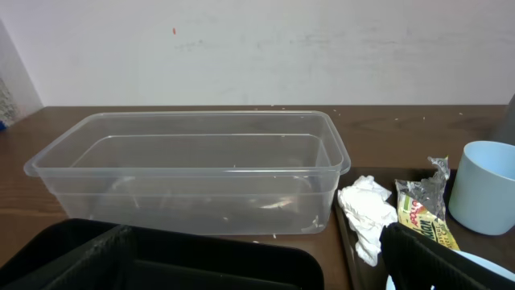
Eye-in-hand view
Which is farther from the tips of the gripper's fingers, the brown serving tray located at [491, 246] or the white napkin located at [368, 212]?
brown serving tray
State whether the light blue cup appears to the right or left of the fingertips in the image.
right
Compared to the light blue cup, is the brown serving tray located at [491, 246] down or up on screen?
down
